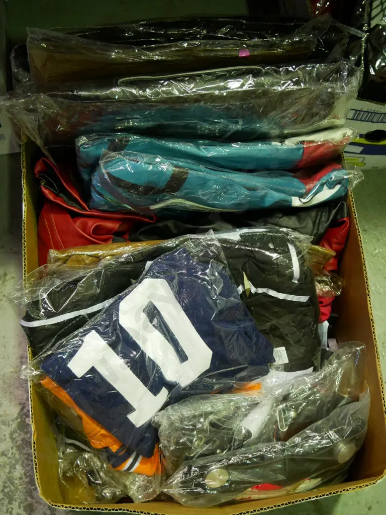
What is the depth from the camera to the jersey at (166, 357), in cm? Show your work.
Edge pixels: (75, 404), (235, 282)
Physical size across the view ≈ 24.1 cm
Size in pixels = √((235 - 75)² + (404 - 282)²) = 201 px
Focal length ≈ 680 px
Depth = focal length · physical size / size in pixels = 680 · 24.1 / 201 = 81.5 cm
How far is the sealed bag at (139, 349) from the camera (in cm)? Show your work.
Edge pixels: (34, 371), (216, 241)
Physical size across the view ≈ 26.9 cm
Size in pixels = √((216 - 34)² + (371 - 241)²) = 224 px
Depth = focal length · physical size / size in pixels = 680 · 26.9 / 224 = 81.7 cm
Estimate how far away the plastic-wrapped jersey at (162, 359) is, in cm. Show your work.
Edge pixels: (47, 389), (220, 245)
Physical size across the view ≈ 27.0 cm
Size in pixels = √((220 - 47)² + (389 - 245)²) = 225 px
Depth = focal length · physical size / size in pixels = 680 · 27.0 / 225 = 81.6 cm
